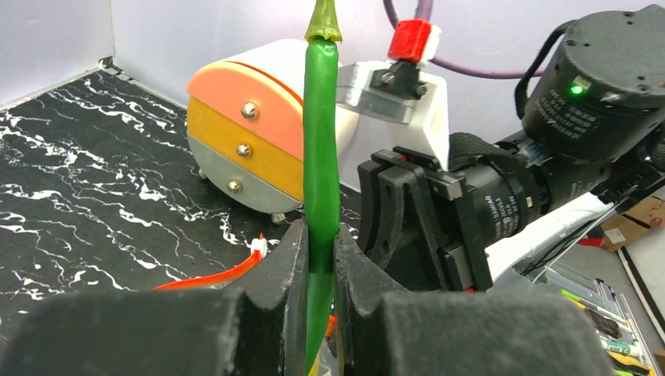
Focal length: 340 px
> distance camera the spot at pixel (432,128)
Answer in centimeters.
17.7cm
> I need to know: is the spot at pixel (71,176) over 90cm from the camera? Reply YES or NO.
NO
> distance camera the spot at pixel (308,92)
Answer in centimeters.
11.3cm
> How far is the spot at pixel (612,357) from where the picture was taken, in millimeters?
619mm
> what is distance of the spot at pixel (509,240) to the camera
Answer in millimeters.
441mm
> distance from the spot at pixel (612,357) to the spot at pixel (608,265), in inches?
85.1in
